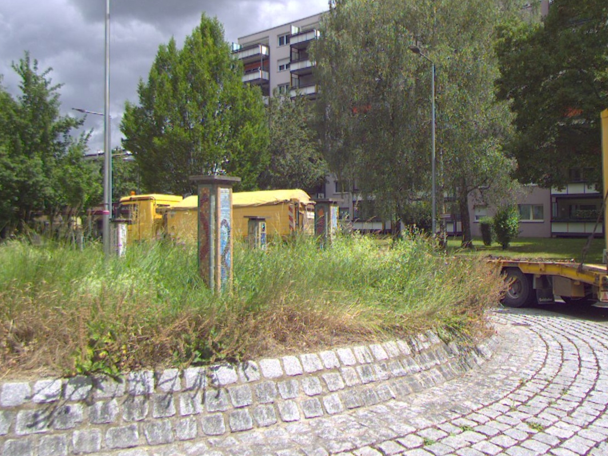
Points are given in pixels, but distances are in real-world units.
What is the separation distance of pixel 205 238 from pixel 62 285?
2.20 meters

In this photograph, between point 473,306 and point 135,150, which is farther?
point 135,150

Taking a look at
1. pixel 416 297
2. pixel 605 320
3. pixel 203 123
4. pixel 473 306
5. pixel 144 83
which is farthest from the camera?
pixel 144 83

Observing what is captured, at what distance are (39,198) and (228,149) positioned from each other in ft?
89.0

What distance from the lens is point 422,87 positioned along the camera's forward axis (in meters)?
24.3

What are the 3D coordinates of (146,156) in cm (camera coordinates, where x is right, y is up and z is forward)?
(-650, 285, 2342)

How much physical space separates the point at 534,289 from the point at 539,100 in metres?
11.0

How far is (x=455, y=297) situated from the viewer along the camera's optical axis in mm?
6171

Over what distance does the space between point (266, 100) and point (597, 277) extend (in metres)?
45.4

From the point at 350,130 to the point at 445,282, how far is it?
72.3 feet

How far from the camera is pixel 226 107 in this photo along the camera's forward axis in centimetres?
2365

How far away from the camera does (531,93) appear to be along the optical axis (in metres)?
19.7

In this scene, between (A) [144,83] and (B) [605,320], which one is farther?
(A) [144,83]

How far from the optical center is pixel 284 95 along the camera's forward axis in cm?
6350

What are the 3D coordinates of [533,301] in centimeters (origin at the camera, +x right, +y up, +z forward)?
(448, -137, 1091)

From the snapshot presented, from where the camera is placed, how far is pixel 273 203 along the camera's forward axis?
18.0m

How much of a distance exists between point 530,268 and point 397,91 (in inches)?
713

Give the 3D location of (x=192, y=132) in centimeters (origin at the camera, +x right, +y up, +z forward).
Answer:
(-446, 369, 2264)

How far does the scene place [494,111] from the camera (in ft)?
95.5

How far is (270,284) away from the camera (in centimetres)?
438

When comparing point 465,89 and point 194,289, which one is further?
point 465,89

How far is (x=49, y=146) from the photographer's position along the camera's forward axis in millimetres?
47471

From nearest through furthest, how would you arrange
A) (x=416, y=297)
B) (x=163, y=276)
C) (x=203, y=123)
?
(x=163, y=276) < (x=416, y=297) < (x=203, y=123)
